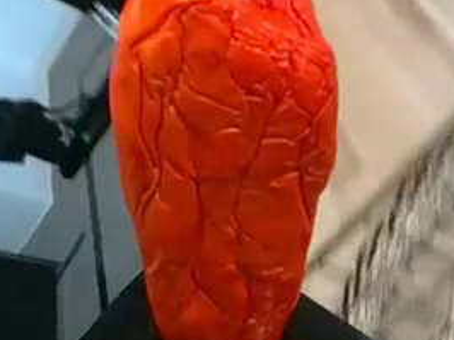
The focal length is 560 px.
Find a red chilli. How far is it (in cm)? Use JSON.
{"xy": [224, 144], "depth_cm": 6.9}
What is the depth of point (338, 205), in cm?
41.3
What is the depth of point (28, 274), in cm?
284.8
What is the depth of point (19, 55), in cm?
340.9
